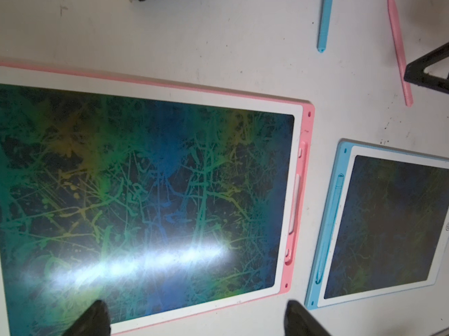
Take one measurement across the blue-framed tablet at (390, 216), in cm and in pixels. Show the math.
True span ≈ 19.0 cm
Edges: (374, 295), (404, 152)
Apparent span = √((404 − 374)² + (295 − 152)²) = 146 px
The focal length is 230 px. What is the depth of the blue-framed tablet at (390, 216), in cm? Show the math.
Depth = focal length × true span ÷ apparent span = 230 × 19.0 ÷ 146 = 29.9 cm
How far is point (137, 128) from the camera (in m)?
0.168
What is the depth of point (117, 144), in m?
0.165
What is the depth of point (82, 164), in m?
0.160
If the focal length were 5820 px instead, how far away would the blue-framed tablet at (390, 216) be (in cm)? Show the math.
Depth = focal length × true span ÷ apparent span = 5820 × 19.0 ÷ 146 = 757.4 cm
